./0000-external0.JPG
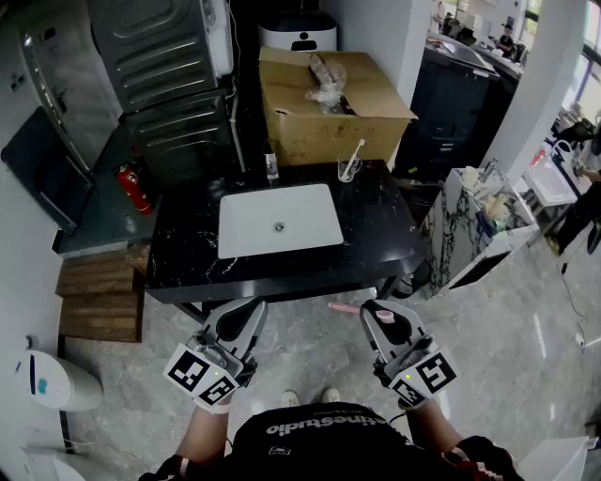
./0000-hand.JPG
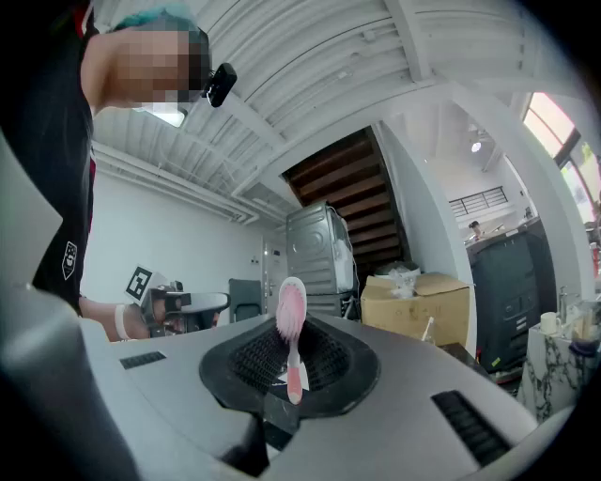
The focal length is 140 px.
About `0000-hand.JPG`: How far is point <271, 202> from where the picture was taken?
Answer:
2.5 m
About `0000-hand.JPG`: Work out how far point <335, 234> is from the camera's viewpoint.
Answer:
1.2 m
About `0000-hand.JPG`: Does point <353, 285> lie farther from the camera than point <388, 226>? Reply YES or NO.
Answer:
NO
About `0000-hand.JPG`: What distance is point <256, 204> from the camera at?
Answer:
2.3 m
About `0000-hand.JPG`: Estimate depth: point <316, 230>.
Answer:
1.3 m
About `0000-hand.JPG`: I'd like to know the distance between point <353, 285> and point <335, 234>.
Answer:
0.5 m
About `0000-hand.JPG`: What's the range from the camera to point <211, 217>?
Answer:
2.2 m
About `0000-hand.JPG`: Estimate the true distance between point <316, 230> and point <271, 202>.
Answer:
1.5 m
